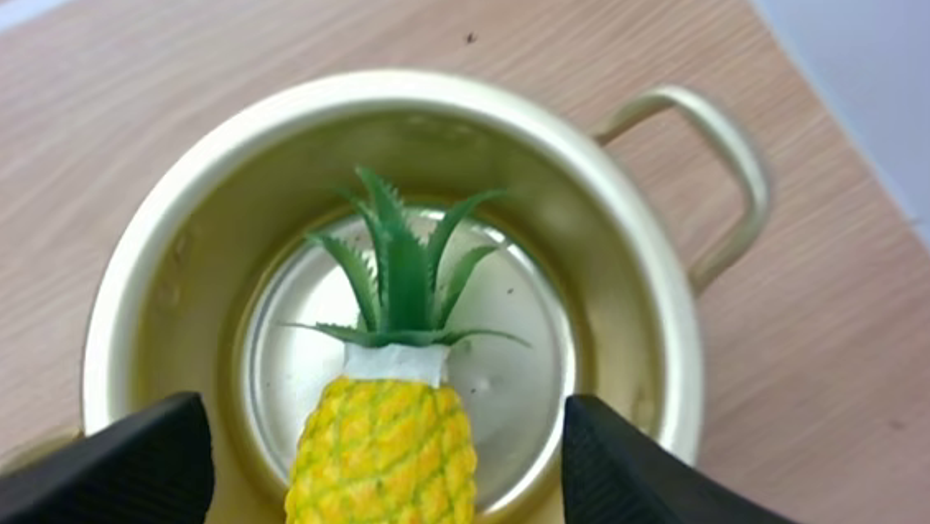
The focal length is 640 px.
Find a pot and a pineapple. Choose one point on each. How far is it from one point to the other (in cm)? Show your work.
Pot: pixel (211, 266), depth ~ 20.4 cm
Pineapple: pixel (382, 488), depth ~ 16.4 cm
Difference across the image ~ 8.2 cm
Depth difference = 20.4 - 16.4 = 4.0 cm
Straight-line distance = sqrt(difference across the image**2 + depth difference**2) = sqrt(8.2**2 + 4.0**2) = 9.1 cm
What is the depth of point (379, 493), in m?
0.16
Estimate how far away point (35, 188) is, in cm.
25.5
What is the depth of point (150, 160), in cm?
25.8
